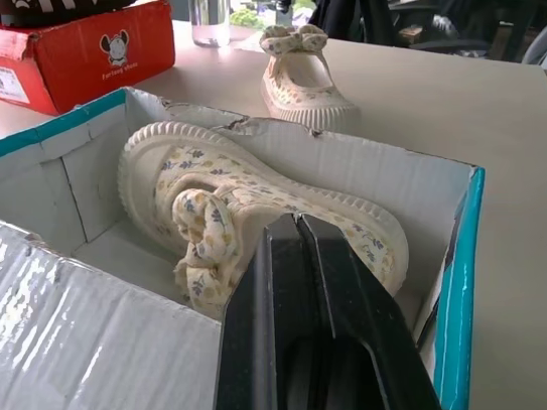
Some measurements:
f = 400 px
<question>So how far away from us is pixel x=449, y=271 in this picture?
A. 146 millimeters
B. 288 millimeters</question>
<answer>A. 146 millimeters</answer>
<question>depth from camera for pixel x=442, y=336
A. 17 millimeters
B. 34 millimeters
C. 125 millimeters
D. 65 millimeters</question>
<answer>C. 125 millimeters</answer>
<question>Say how far pixel x=281, y=136 is from pixel x=442, y=336.
A. 426 millimeters
B. 134 millimeters
C. 75 millimeters
D. 239 millimeters</question>
<answer>B. 134 millimeters</answer>
